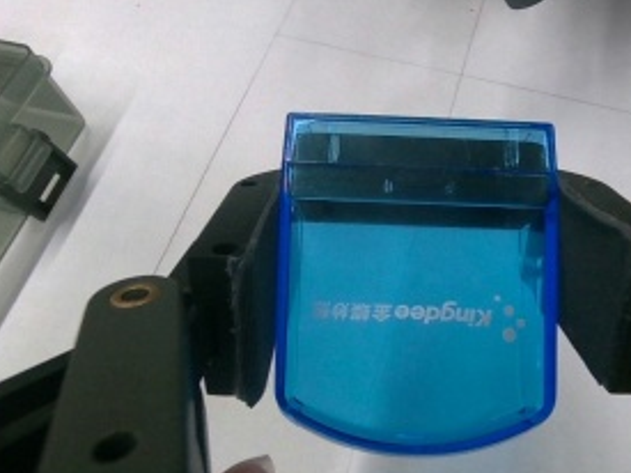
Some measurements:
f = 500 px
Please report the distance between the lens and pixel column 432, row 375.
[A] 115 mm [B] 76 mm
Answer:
[B]
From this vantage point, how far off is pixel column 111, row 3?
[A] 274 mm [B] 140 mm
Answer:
[A]
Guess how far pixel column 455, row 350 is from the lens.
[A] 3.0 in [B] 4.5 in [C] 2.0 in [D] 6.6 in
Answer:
[A]
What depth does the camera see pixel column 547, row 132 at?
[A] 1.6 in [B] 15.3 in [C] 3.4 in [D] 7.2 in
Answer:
[C]
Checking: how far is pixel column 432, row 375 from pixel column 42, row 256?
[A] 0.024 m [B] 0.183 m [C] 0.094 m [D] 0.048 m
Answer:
[B]
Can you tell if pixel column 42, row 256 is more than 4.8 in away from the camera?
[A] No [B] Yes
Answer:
[B]
